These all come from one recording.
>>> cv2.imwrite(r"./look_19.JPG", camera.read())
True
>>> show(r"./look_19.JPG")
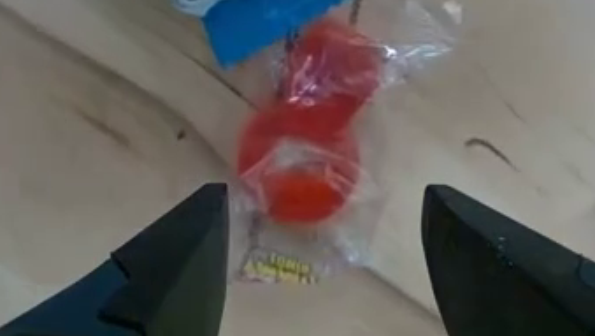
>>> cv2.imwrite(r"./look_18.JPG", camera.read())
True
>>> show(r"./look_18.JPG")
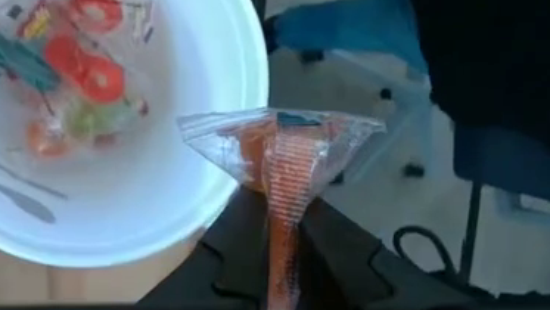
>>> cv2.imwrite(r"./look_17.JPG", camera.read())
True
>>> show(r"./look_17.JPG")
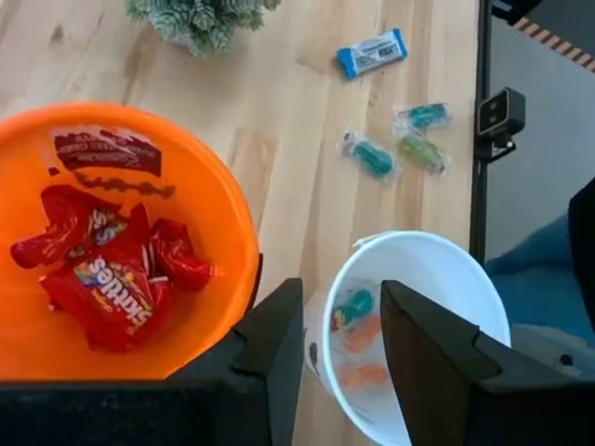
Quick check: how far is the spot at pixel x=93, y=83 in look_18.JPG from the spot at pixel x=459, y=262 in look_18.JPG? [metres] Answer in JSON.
{"estimate_m": 1.999}
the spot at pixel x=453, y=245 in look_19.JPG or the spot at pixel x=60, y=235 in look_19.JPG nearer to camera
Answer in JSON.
{"estimate": "spot at pixel x=453, y=245 in look_19.JPG"}
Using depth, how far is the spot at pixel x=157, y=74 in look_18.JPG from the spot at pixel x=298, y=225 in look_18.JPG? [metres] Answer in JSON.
{"estimate_m": 0.198}
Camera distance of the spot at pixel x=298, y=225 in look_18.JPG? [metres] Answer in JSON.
{"estimate_m": 0.087}
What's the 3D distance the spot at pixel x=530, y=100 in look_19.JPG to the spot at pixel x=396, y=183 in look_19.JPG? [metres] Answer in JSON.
{"estimate_m": 0.033}
